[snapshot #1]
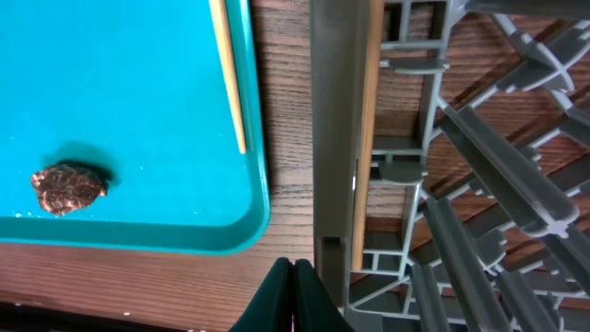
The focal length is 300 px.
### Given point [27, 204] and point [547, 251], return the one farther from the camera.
point [27, 204]

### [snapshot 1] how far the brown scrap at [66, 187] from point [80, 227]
2.6 inches

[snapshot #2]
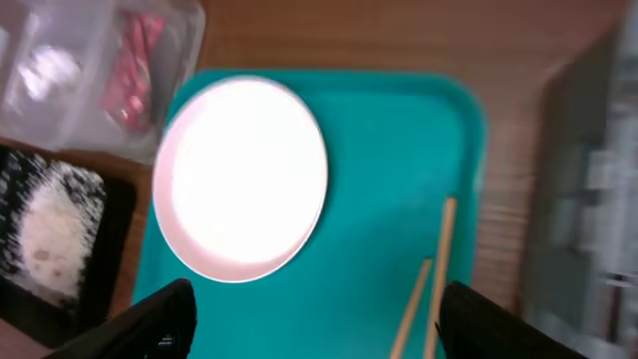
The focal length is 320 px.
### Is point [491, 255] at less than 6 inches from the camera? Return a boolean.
false

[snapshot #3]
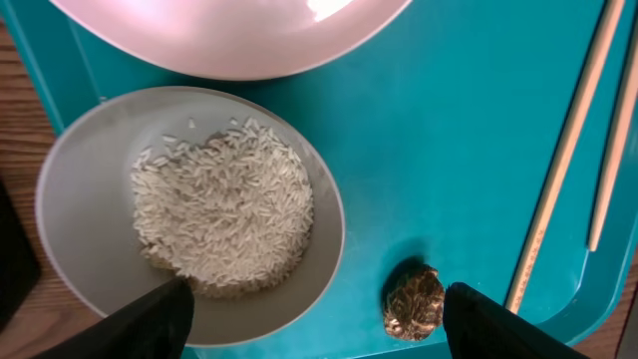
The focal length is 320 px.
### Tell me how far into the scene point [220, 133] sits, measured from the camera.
6.2 inches

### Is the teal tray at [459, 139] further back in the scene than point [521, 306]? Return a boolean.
false

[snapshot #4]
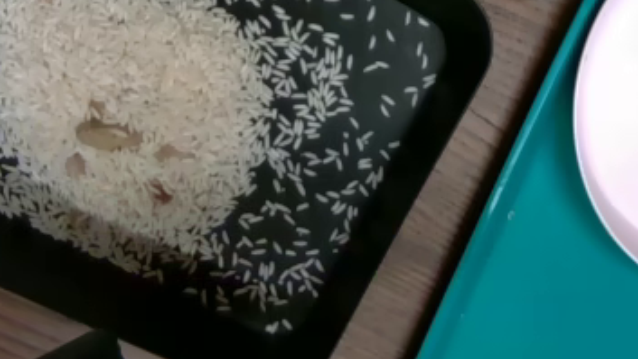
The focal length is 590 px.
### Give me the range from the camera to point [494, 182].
10.9 inches

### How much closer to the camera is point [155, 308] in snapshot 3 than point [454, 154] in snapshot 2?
6.6 inches

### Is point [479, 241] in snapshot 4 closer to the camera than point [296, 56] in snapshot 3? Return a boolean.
false

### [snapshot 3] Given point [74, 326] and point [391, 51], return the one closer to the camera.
point [391, 51]

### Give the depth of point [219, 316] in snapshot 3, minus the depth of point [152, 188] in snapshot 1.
-1.8 inches

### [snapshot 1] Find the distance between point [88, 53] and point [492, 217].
10.0 inches

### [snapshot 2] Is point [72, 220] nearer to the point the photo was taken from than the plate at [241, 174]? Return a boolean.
false

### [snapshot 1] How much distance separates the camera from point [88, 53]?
6.6 inches

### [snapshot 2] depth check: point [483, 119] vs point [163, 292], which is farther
point [483, 119]

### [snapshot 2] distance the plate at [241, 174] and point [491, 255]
8.5 inches

